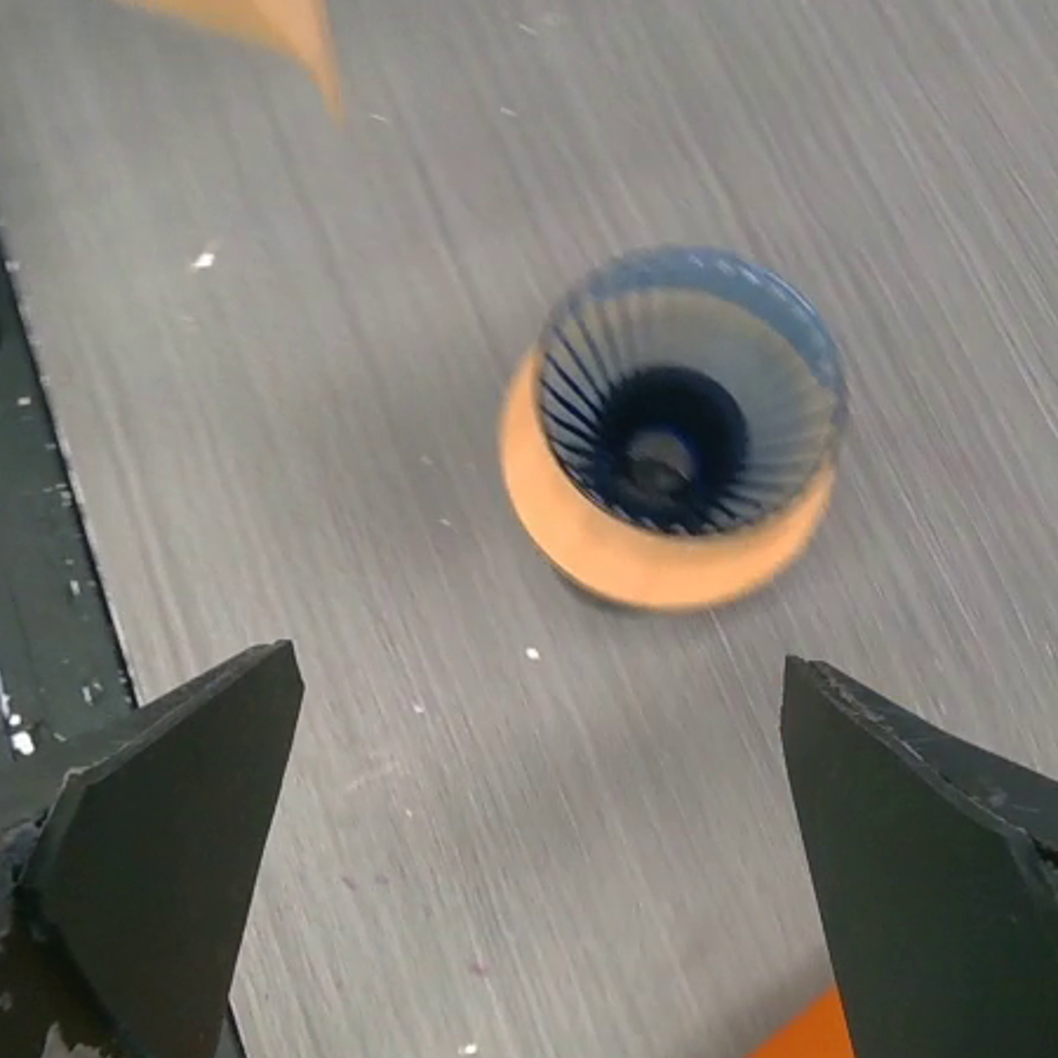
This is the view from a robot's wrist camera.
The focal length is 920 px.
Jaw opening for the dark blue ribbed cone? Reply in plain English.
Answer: Somewhere near 96 mm.
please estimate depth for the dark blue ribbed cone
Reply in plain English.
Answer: 339 mm from the camera.
